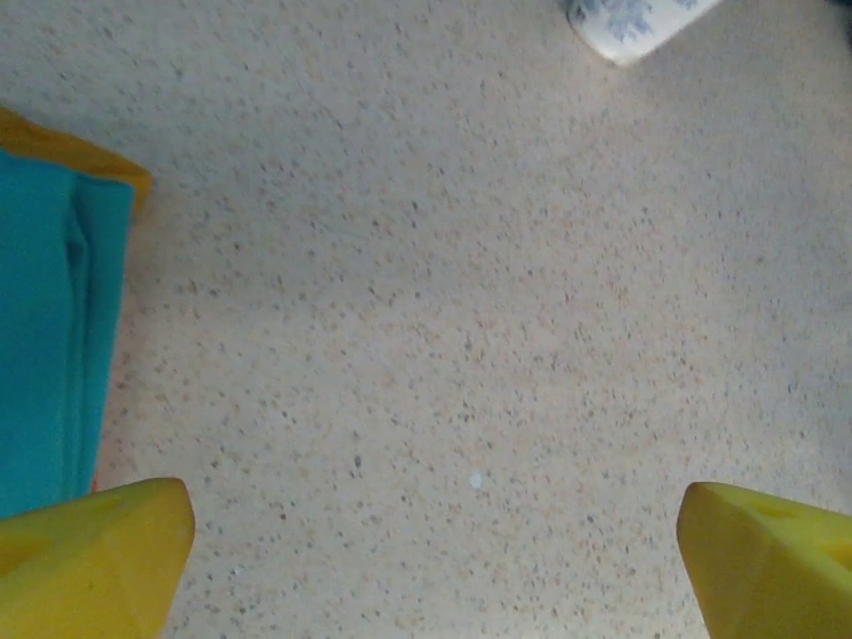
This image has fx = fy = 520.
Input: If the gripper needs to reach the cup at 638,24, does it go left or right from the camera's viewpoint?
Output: right
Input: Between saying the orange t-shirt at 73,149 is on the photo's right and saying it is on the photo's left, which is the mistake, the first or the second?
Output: the first
